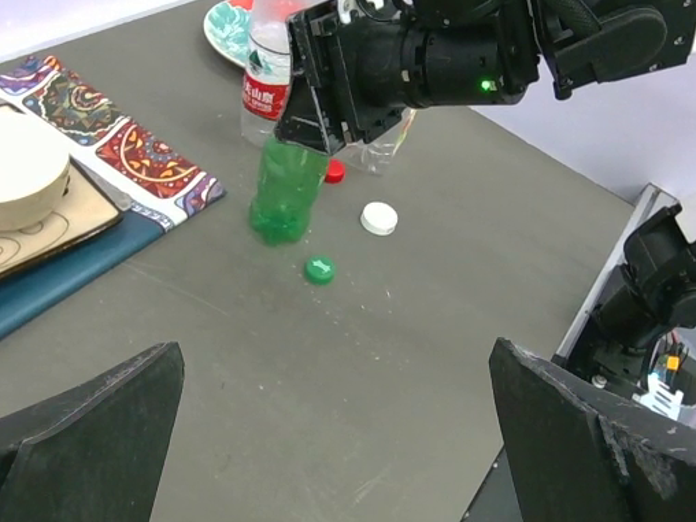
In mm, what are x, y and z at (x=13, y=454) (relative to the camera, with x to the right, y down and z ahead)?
(-48, 28, 73)

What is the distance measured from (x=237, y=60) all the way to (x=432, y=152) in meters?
0.283

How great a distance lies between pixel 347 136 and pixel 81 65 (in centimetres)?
45.0

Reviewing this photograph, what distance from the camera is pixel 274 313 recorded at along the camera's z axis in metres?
0.498

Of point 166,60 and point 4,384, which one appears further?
point 166,60

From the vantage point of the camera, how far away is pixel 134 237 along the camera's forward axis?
19.81 inches

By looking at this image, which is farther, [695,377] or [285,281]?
[695,377]

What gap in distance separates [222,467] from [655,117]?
2.308ft

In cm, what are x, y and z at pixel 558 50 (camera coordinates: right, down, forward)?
(11.3, -11.4, 29.6)

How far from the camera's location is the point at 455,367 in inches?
20.02

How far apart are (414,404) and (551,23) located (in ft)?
1.034

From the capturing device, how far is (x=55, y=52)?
0.666 m

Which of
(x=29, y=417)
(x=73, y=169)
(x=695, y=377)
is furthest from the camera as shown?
(x=695, y=377)

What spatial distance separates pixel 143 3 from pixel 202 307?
0.556 metres

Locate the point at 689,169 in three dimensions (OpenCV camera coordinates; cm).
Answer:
(46.8, -12.5, 74.8)

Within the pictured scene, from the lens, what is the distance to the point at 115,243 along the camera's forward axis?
1.619ft

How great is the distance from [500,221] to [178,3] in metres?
0.585

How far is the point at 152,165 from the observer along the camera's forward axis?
571mm

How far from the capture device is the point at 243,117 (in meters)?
0.626

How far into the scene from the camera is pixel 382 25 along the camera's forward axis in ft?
1.153

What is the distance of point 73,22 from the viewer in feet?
2.352

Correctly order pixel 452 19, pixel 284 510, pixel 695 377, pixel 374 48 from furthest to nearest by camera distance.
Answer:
pixel 695 377
pixel 284 510
pixel 374 48
pixel 452 19

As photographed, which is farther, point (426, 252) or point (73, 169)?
point (426, 252)
